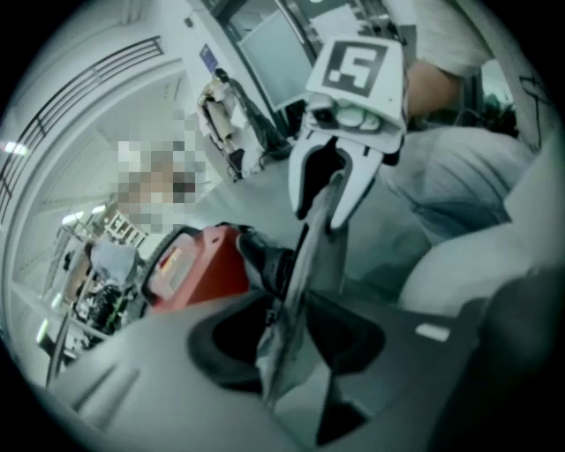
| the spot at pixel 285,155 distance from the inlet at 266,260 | 73.9 inches. |
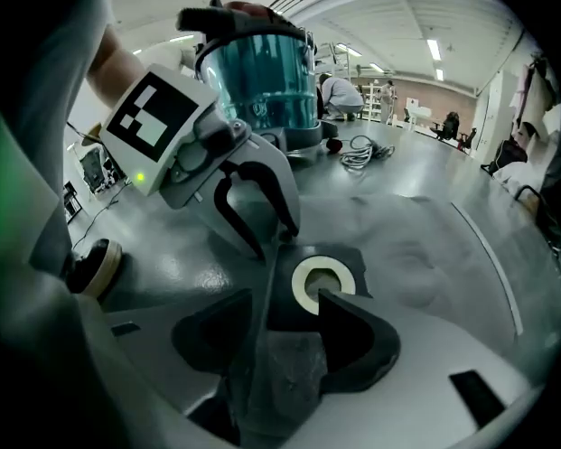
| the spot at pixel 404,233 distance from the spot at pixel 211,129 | 10.0 inches. |
